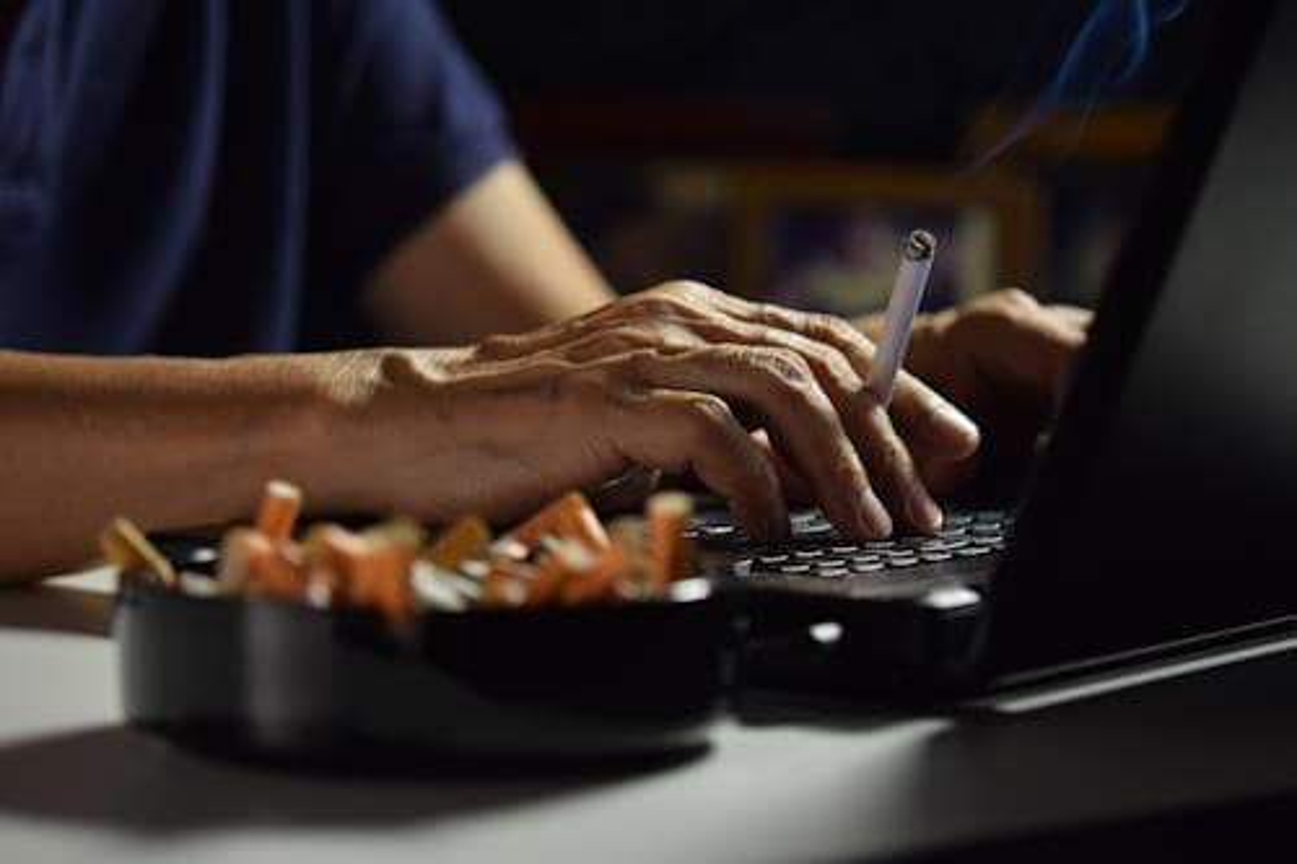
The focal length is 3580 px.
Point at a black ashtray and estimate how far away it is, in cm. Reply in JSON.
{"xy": [426, 678], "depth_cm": 82.0}
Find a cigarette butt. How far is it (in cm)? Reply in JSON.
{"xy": [564, 522], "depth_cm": 90.7}
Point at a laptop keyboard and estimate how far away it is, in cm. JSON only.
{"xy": [849, 553], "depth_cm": 101.4}
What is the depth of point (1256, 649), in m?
1.01
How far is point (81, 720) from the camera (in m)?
0.91
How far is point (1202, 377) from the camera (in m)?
0.90
